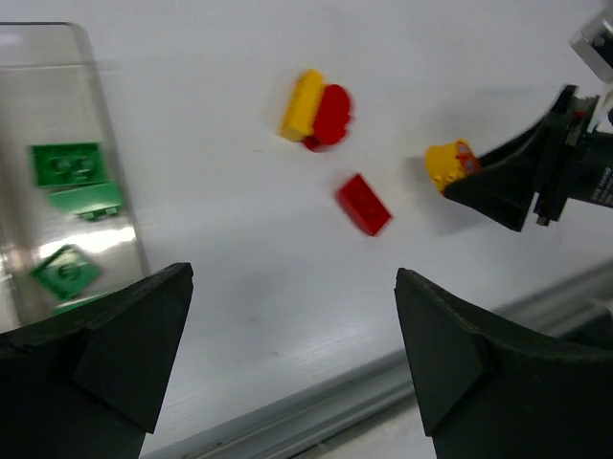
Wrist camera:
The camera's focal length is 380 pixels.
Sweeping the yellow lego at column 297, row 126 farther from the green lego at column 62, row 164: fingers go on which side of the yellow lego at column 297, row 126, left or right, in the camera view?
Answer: Left
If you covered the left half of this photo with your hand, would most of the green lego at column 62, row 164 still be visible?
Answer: No
